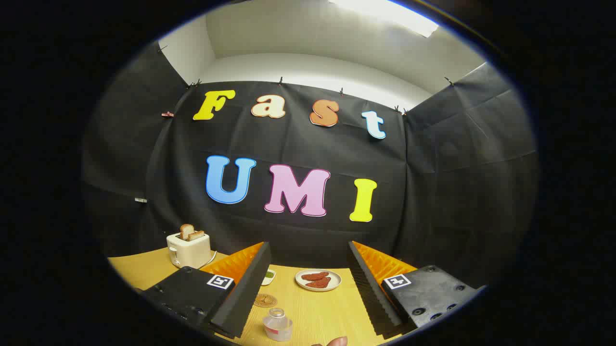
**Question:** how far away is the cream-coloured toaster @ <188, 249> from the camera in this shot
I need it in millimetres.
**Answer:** 395 millimeters from the camera.

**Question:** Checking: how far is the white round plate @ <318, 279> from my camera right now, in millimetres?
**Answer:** Around 496 millimeters.

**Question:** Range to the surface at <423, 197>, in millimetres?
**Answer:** It's 801 millimeters away.

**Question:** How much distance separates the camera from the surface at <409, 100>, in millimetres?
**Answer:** Roughly 1275 millimeters.

